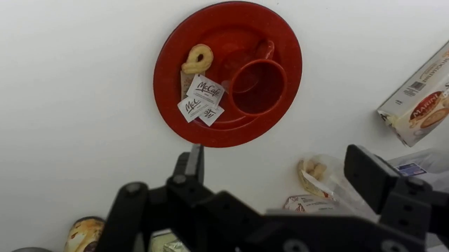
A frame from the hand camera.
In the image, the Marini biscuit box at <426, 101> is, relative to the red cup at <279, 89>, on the right.
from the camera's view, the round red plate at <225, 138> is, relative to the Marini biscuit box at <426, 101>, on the left.
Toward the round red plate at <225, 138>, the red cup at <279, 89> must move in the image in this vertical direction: down.
